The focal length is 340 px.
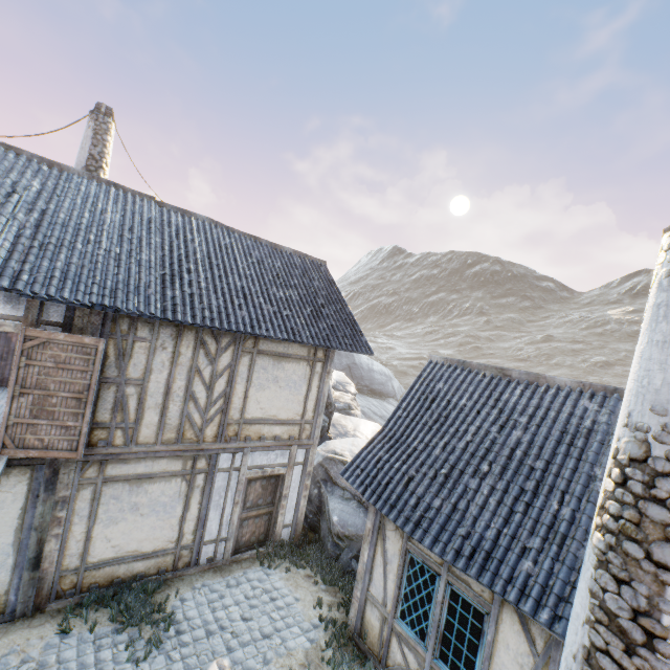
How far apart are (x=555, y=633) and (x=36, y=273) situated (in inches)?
356

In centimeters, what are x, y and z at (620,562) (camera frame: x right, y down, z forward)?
(264, 210, 310)

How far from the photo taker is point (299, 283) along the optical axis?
1052 centimetres

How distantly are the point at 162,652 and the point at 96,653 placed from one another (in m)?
1.06

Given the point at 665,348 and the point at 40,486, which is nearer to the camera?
the point at 665,348

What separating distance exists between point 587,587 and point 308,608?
6335 millimetres

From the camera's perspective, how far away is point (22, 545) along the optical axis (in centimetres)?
599

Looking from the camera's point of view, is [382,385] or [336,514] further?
[382,385]

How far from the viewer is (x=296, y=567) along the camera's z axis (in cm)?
872

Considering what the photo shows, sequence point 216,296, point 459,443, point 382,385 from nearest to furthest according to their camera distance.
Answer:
point 459,443 < point 216,296 < point 382,385

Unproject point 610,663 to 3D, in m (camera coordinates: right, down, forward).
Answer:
(2.47, 2.94, 3.00)

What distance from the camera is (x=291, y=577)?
8.38 metres

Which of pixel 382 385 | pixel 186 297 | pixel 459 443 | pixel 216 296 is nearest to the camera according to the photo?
pixel 459 443

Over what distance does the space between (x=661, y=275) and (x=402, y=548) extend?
19.1 ft

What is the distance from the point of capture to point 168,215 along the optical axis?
9.21 m

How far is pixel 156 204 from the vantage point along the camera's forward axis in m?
9.16

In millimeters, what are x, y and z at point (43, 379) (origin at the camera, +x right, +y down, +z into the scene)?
(-5052, 771, 5805)

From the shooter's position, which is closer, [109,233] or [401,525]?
[401,525]

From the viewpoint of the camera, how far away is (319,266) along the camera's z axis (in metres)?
12.2

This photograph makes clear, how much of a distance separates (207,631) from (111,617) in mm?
1808

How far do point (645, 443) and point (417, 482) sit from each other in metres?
3.91

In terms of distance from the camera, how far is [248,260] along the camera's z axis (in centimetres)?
974

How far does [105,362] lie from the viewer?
6.51 metres
